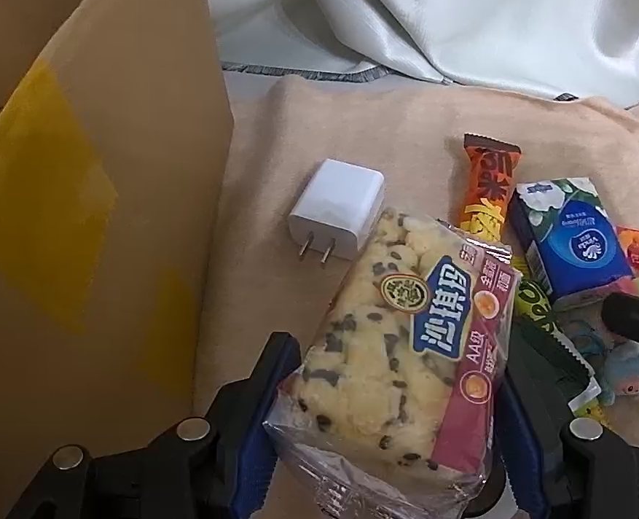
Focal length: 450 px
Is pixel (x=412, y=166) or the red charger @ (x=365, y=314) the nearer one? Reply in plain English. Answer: This image doesn't seem to have a red charger in it.
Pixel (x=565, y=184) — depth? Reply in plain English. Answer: I'd estimate 21.1 centimetres.
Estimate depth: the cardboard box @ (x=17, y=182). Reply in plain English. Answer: I'd estimate 8.1 centimetres.
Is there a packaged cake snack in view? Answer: Yes
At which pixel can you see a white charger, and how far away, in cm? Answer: (x=336, y=208), 21.3 centimetres
